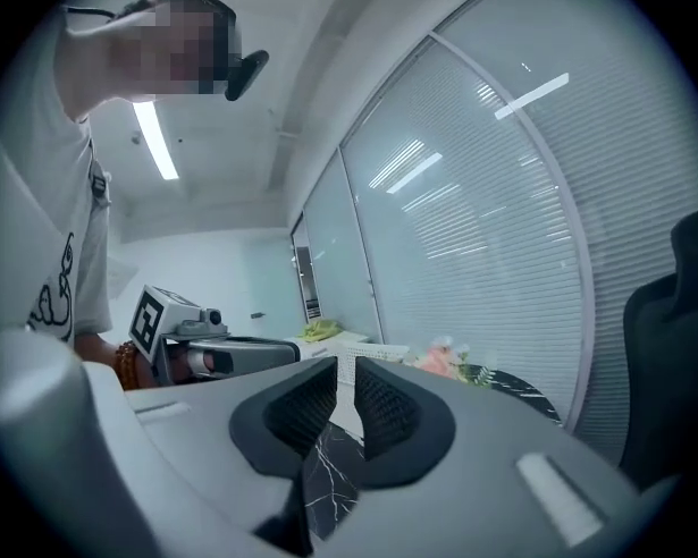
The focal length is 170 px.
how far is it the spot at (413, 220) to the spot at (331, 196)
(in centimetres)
Estimated: 94.2 cm.

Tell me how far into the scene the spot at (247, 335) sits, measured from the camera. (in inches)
It's 94.3 in away.

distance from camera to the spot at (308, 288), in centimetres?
Estimated at 286.8 cm.

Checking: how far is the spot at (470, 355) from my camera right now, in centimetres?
The camera is 65.9 cm from the spot at (470, 355).

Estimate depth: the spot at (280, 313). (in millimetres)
2687 mm or so.

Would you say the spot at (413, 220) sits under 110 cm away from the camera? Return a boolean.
true

